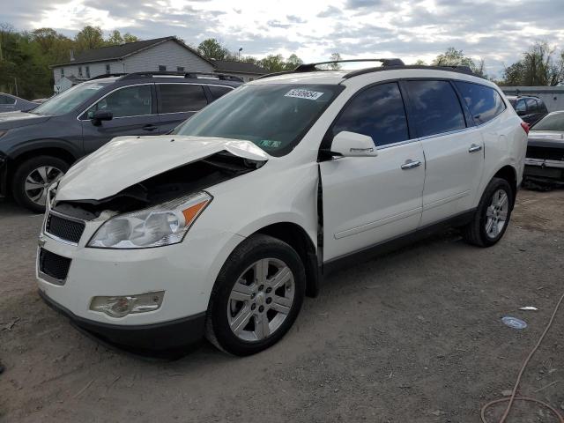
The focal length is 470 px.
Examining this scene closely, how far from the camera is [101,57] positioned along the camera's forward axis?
162ft

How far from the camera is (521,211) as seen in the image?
707 cm

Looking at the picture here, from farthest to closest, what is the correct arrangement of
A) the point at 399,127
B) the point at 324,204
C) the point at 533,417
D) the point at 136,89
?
the point at 136,89 > the point at 399,127 > the point at 324,204 > the point at 533,417

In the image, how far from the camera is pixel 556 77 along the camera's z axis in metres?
63.3

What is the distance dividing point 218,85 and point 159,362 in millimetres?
5934

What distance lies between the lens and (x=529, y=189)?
8914 millimetres

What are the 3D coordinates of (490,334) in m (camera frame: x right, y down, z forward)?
(1.52, 0.90, 3.45)

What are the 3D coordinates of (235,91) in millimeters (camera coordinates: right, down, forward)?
(-440, -1144, 4488)

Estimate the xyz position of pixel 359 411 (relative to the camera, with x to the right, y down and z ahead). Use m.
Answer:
(0.44, 1.11, 2.63)

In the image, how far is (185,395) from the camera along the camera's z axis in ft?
9.05

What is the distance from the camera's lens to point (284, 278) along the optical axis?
3156 mm

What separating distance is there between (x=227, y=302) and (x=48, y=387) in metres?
1.18

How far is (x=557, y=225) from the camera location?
634cm

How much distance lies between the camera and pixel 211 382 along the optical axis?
2867 mm

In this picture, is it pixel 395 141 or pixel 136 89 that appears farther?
pixel 136 89

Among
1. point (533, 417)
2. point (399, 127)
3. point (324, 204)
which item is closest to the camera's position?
point (533, 417)

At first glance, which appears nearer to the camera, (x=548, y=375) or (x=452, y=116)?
(x=548, y=375)

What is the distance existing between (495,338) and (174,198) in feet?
8.09

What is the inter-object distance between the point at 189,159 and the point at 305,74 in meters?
1.86

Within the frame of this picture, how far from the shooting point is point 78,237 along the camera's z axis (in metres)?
2.73

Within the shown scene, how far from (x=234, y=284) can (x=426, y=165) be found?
2183mm

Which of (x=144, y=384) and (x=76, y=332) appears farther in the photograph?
(x=76, y=332)

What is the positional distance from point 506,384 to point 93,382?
2.50m
